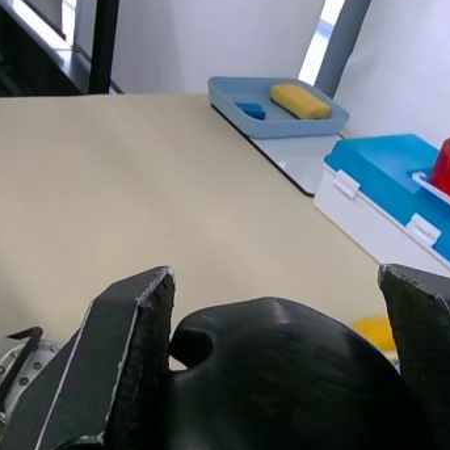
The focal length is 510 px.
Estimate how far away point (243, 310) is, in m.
0.08
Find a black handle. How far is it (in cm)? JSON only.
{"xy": [287, 425], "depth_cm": 6.9}
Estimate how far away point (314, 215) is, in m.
0.72
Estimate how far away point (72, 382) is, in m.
0.06
